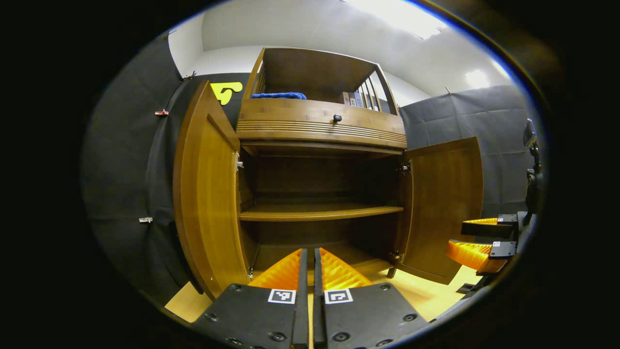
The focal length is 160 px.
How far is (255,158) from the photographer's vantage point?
2.372 feet

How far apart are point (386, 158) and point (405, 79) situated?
2359 millimetres

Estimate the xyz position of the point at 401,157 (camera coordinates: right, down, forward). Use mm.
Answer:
(343, -79, 501)

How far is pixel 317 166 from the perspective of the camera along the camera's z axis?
0.807 metres

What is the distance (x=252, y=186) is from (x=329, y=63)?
79.9cm

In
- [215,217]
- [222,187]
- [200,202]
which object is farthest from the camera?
[222,187]

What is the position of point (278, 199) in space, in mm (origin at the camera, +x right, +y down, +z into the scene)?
(-156, 135, 766)

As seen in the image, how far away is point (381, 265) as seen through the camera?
0.504 meters

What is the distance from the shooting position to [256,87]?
1.774 ft

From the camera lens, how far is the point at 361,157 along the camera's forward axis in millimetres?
663

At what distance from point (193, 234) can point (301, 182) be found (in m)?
0.678

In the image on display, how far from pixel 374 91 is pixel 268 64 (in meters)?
0.582

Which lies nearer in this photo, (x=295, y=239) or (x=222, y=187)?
(x=222, y=187)

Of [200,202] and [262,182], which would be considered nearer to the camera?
[200,202]

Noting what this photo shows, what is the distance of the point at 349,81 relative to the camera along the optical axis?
753 millimetres

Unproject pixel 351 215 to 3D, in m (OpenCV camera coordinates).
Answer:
(0.129, 0.133, 0.441)

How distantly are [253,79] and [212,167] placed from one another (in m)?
0.462

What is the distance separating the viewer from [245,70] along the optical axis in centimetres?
90.4

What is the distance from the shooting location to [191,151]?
122mm

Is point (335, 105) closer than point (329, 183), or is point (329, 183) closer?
point (335, 105)

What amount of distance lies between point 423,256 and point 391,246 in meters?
0.181

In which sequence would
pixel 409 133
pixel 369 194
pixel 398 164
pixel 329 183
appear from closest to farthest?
pixel 398 164
pixel 369 194
pixel 329 183
pixel 409 133

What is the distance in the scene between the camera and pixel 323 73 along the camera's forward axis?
2.255ft
